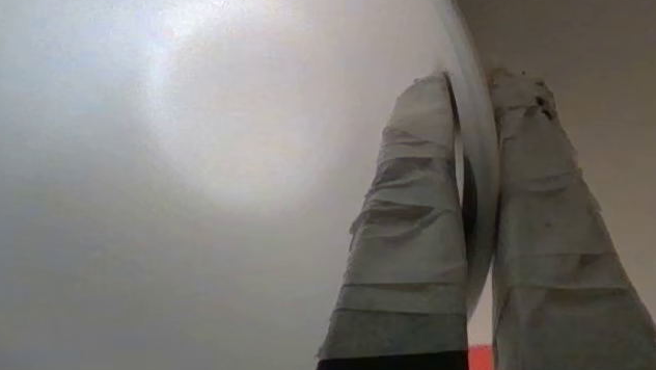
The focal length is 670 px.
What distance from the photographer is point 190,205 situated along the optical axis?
0.171 meters

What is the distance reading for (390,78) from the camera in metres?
0.142

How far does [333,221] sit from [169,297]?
0.042m

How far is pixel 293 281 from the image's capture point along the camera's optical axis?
0.163 metres

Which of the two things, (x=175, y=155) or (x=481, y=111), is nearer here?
(x=481, y=111)

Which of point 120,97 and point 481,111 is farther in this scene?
point 120,97

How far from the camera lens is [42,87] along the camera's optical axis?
159mm

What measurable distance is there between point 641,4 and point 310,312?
10.9 cm

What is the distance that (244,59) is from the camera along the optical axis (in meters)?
0.162

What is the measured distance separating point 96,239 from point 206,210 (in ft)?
0.083

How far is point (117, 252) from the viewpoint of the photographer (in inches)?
6.57

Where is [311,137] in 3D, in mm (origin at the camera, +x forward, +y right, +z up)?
(162, -3, 11)

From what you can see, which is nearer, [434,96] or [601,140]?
[434,96]

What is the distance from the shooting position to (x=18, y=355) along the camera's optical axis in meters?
0.152

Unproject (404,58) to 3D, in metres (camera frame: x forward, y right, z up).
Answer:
(0.134, 0.016, 0.026)

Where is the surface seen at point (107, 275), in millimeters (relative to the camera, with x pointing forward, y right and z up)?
(165, -50, -21)

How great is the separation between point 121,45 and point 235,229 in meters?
0.051

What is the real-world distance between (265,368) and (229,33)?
0.077 metres

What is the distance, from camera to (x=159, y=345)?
6.30 inches

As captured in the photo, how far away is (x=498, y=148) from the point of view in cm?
10.4

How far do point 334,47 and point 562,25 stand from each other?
0.058m
